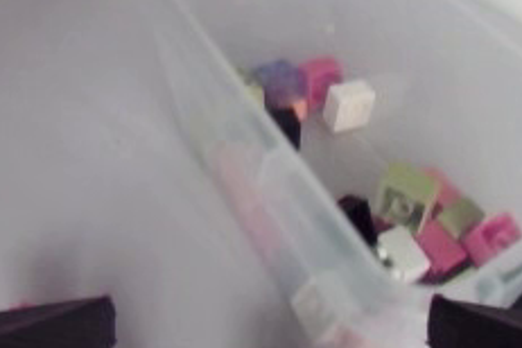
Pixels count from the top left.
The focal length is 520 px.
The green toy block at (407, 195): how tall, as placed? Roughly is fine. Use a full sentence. As it sits, the green toy block at (407, 195) is 63 mm tall.
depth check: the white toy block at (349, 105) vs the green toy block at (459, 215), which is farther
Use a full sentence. Of the white toy block at (349, 105) and the green toy block at (459, 215), the more remote from the camera is the white toy block.
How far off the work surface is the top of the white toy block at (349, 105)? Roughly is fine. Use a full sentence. The top of the white toy block at (349, 105) is 36 mm above the work surface.
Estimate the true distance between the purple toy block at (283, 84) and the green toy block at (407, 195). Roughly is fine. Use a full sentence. The vector from the purple toy block at (283, 84) to the green toy block at (407, 195) has a length of 136 mm.
